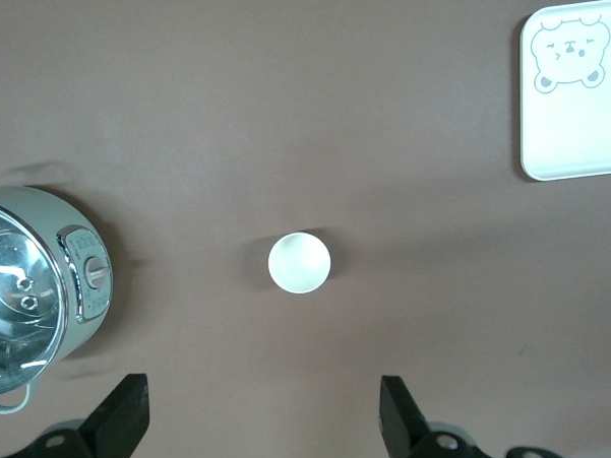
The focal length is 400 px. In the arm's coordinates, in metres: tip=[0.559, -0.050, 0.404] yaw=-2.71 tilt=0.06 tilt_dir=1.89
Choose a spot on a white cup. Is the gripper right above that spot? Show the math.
White cup: pixel (300, 258)
Going straight down, the gripper lands at: (282, 259)
Error right in the image ≈ 0.022 m
Error up in the image ≈ 0.001 m
Image right, in the arm's axes = (cos(yaw), sin(yaw)) = (cos(-2.71), sin(-2.71)) = (-0.908, -0.418)
Image up, in the arm's axes = (-sin(yaw), cos(yaw)) = (0.418, -0.908)
Move = error right × image right + error up × image up = 0.022 × (-0.908, -0.418) + 0.001 × (0.418, -0.908) = (-0.020, -0.010) m
Goal = tip + move = (0.559, -0.050) + (-0.020, -0.010) = (0.539, -0.060) m
Length of the move = √((-0.020)² + (-0.010)²) = 0.022 m
Lined up (within 0.02 m)? 0.022 ≥ 0.02, so no
